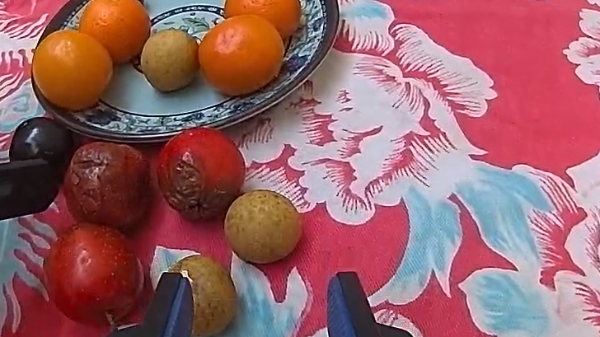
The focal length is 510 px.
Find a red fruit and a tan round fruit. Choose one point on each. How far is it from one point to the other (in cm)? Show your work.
Red fruit: at (199, 166), depth ≈ 15.9 cm
Tan round fruit: at (263, 226), depth ≈ 15.4 cm
Offset across the image ≈ 2.7 cm
Depth offset = 15.9 − 15.4 = 0.5 cm
Total distance = √(offset across the image² + depth offset²) = √(2.7² + 0.5²) = 2.7 cm
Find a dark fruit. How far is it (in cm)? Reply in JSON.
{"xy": [107, 180], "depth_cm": 16.4}
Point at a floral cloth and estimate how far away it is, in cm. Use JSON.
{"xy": [538, 136], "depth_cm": 18.5}
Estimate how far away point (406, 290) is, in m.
0.153
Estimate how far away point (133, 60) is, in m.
0.235
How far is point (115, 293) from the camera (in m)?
0.142
